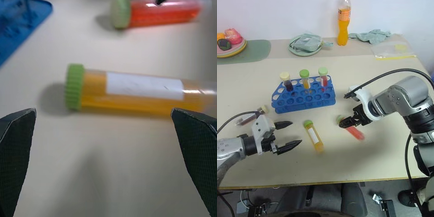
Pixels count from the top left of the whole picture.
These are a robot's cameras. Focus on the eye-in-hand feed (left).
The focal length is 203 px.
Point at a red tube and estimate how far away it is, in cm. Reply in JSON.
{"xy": [159, 11], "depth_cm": 21.7}
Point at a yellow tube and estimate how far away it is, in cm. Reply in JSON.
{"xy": [141, 92], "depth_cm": 14.5}
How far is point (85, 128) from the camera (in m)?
0.15
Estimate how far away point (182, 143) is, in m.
0.09
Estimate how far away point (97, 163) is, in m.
0.13
